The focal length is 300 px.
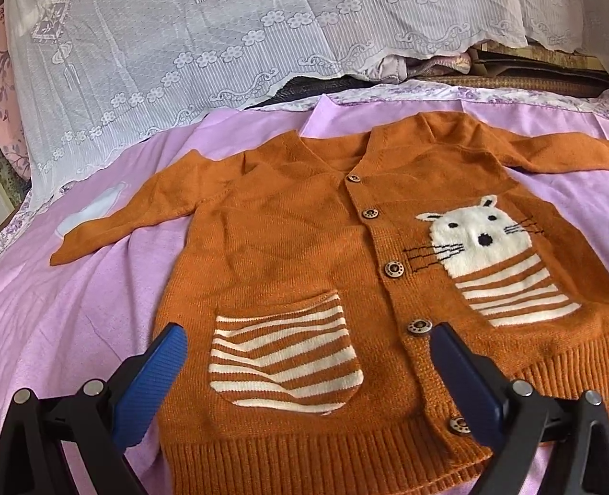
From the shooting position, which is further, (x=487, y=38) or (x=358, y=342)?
(x=487, y=38)

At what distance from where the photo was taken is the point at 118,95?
0.59m

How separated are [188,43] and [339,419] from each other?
29.64 inches

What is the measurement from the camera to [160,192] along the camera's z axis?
316 millimetres

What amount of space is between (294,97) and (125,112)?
45.8 cm

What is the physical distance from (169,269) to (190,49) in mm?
601

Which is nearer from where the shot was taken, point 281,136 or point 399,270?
point 399,270

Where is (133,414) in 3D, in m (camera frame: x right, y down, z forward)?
(-0.050, 0.049, 0.065)

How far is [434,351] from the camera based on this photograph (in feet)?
0.34

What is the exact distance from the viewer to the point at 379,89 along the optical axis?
0.49 metres

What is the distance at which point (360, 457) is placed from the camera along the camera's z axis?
10.1cm

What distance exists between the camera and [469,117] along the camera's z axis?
0.31 metres

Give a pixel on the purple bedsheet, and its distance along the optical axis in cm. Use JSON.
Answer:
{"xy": [71, 313], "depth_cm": 20.1}

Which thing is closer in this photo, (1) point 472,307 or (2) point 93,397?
(2) point 93,397

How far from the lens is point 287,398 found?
13.3 cm

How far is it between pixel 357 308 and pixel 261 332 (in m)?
0.06

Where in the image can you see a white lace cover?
[263,26]

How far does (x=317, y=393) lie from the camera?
135 millimetres

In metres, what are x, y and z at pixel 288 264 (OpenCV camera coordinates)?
(-0.011, 0.012, 0.206)

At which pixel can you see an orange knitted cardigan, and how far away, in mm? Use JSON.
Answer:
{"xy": [301, 246], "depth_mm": 217}
